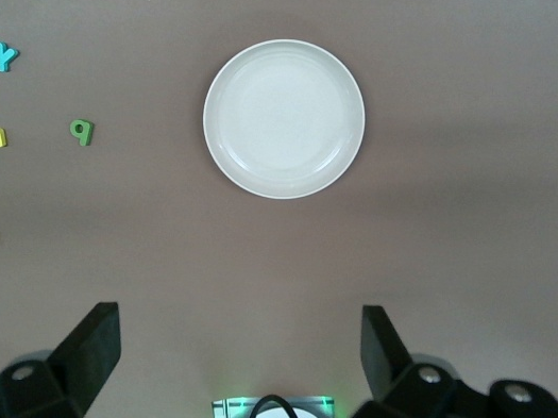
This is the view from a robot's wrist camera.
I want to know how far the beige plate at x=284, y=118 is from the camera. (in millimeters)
Approximately 524 millimeters.

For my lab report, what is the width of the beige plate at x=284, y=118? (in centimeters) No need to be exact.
Approximately 20 centimeters.

